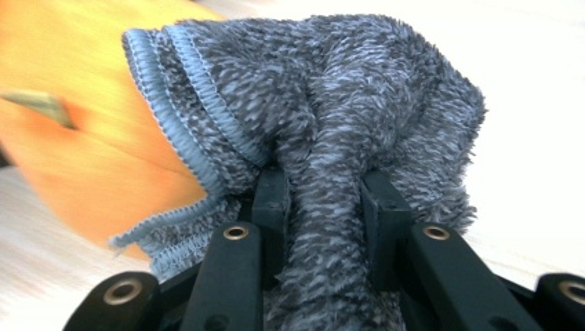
Point (402, 188) appears at a camera distance of 10 cm.
The scene depth at point (287, 44) is 10 cm.
The grey towel at (331, 117) sits 9 cm from the camera.
Point (323, 152) is at a depth of 9 cm.
